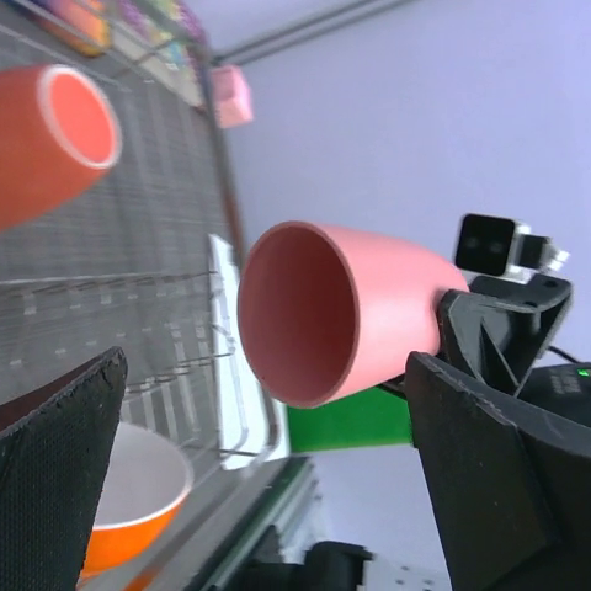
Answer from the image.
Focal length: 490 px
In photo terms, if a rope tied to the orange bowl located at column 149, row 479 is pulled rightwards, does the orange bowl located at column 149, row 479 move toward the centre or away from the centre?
toward the centre
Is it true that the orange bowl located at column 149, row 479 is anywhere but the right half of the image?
yes
